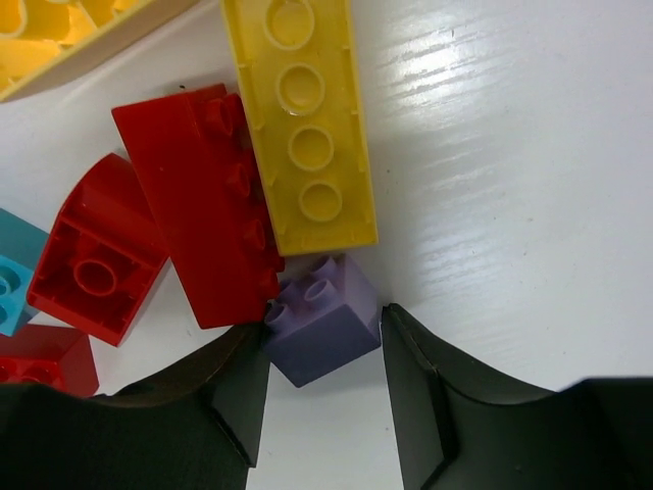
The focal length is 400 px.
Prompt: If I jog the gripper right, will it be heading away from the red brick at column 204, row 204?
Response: Yes.

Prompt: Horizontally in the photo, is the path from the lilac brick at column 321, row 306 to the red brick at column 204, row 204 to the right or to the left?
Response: Left.

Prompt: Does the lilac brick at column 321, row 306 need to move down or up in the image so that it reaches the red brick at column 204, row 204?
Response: Up.

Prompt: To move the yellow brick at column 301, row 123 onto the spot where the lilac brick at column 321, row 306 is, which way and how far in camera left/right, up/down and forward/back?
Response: Right: 0.2 inches; down: 2.0 inches; forward: 0.4 inches.

